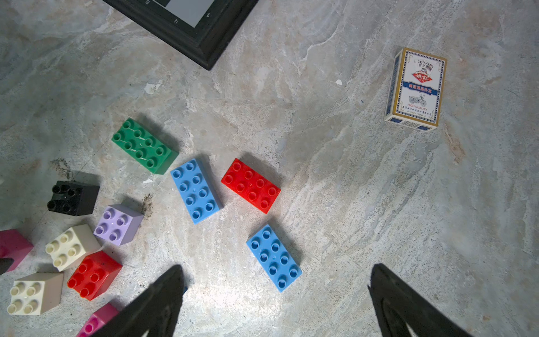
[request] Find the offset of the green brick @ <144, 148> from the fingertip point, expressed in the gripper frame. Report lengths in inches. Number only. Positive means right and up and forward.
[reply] (-5.9, 0.3, 5.4)
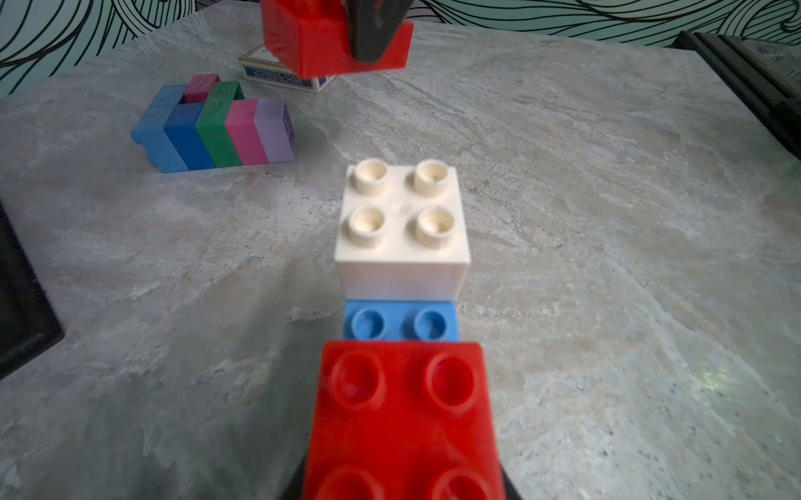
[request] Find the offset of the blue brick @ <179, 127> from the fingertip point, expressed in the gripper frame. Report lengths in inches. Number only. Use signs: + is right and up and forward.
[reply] (-5.8, 2.9, 5.7)
